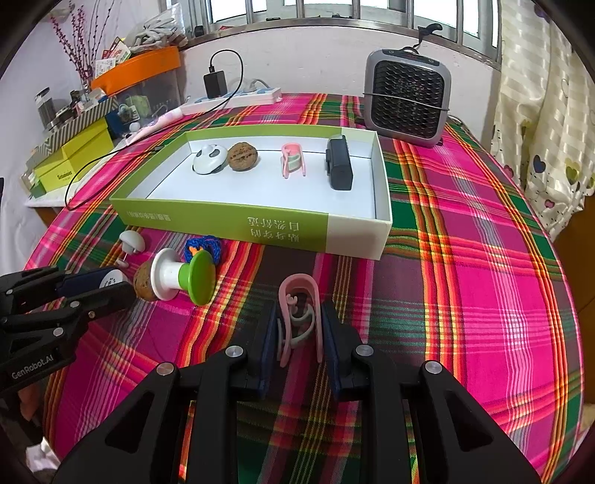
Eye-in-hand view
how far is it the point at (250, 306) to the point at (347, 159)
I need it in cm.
14

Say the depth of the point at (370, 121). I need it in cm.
27

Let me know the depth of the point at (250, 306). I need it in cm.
13

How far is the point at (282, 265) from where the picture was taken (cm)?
15

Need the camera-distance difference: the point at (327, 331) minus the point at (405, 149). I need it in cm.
-16

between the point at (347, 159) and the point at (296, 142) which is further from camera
point at (296, 142)

